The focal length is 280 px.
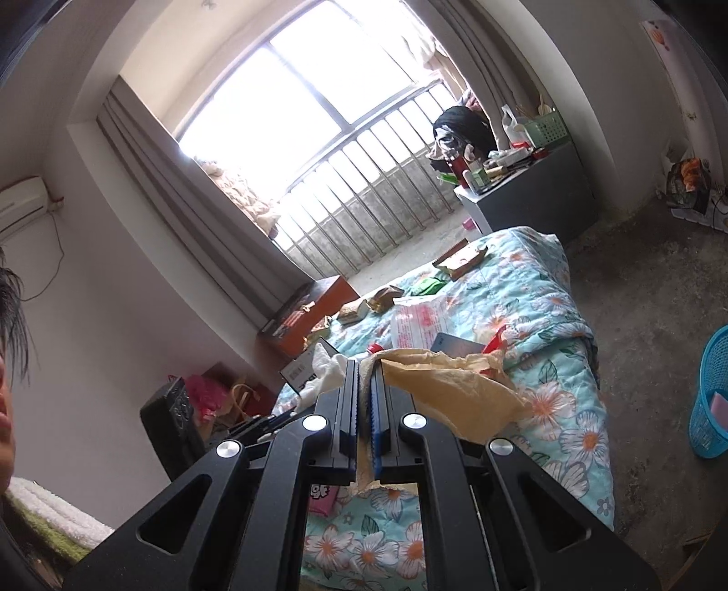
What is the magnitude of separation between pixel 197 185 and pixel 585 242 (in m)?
2.067

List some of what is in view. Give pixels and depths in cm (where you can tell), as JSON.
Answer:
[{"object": "flowery bed", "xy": [560, 318], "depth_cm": 29.0}, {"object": "blue basket", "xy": [707, 393]}, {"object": "yellow paper", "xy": [455, 387]}]

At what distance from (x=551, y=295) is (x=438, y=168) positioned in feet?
5.567

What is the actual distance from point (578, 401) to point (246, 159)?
2864 millimetres

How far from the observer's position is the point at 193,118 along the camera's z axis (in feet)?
7.030

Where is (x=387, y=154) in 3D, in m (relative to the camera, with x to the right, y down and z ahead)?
(0.229, -1.250, 2.179)

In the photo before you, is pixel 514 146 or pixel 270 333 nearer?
pixel 514 146

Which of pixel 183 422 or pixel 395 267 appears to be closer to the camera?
pixel 183 422

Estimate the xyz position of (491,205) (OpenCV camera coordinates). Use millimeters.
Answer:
(525, -380, 999)

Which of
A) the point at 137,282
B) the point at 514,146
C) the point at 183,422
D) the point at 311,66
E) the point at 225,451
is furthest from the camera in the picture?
the point at 311,66

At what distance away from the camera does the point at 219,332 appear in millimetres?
1426

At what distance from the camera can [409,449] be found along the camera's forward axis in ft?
0.240

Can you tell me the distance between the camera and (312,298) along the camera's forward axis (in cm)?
139.7

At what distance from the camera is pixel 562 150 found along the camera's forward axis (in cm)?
84.6

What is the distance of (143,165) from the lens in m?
1.204

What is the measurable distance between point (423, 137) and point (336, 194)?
934mm

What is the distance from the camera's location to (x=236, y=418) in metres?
1.320

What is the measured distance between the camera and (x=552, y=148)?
2.873ft
